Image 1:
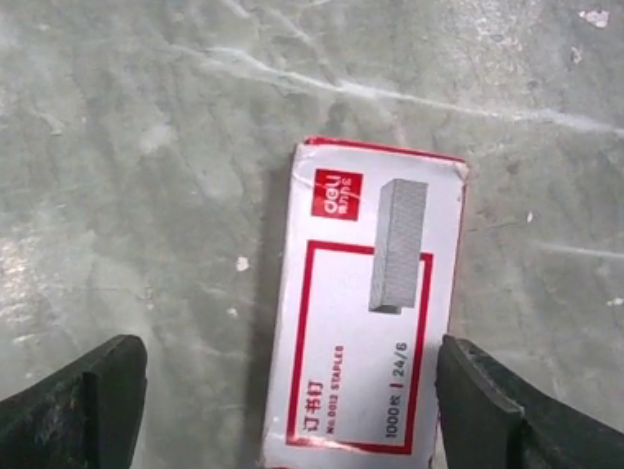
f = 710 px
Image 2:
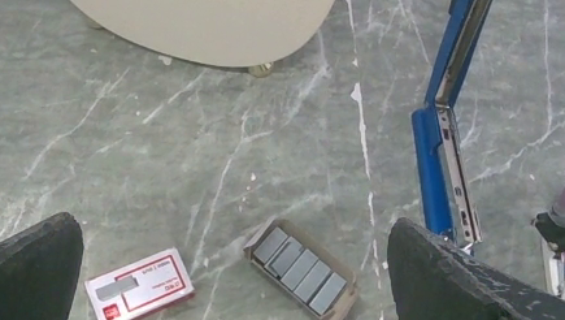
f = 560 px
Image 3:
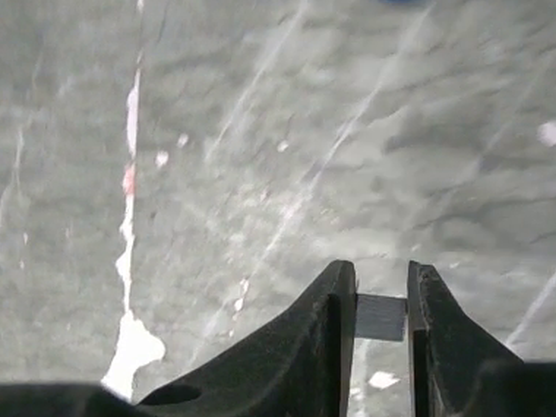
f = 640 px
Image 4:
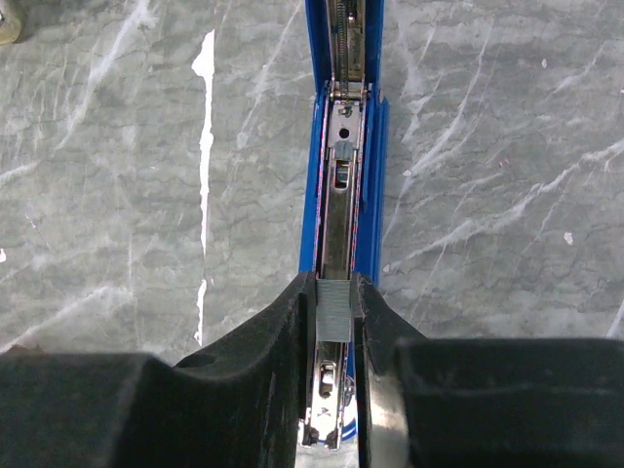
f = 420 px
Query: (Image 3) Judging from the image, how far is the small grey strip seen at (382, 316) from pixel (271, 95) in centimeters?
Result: 7.0 centimeters
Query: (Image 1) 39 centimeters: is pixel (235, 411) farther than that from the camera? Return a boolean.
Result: False
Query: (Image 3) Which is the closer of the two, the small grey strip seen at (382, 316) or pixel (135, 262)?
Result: The small grey strip seen at (382, 316)
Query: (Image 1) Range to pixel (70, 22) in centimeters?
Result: 16.1 centimeters
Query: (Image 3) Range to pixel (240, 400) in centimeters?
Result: 7.4 centimeters
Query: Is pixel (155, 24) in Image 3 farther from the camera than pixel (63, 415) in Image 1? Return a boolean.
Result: True
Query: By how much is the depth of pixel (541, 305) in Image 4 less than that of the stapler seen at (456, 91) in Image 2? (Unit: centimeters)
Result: 32.9 centimeters
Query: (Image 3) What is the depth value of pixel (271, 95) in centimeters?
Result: 18.1 centimeters
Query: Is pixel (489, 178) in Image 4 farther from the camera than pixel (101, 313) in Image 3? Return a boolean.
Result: False
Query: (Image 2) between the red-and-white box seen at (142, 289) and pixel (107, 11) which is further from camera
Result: Pixel (107, 11)
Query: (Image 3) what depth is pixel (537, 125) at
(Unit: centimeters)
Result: 16.6 centimeters
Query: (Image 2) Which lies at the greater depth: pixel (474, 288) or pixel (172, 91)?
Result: Pixel (172, 91)
